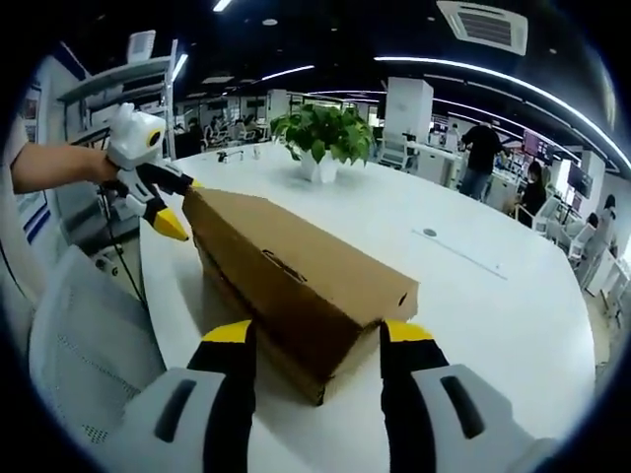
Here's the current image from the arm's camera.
Euclidean distance the point at (431, 75) to the plant near (325, 133): 5.39 m
the point at (431, 75) depth beyond the plant near (325, 133): 2.82 m
the point at (385, 181) depth: 0.84 m
true distance the point at (488, 288) to the point at (289, 302): 0.42 m
camera range to the point at (289, 302): 0.12 m
